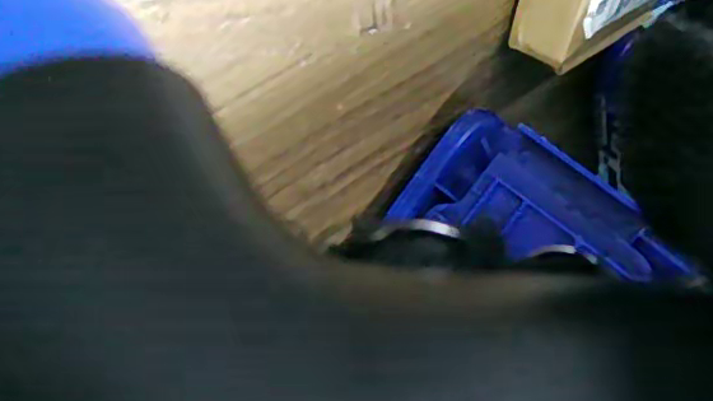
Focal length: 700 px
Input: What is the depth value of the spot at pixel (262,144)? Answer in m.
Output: Roughly 0.243m.
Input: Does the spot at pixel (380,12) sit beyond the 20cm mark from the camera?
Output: yes
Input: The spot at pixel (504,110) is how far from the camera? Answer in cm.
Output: 37.6cm or so.
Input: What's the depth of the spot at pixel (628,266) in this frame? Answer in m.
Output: That's 0.272m.
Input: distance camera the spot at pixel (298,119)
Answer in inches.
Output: The depth is 9.8in.
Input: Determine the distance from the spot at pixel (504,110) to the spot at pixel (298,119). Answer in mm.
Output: Looks like 164mm.
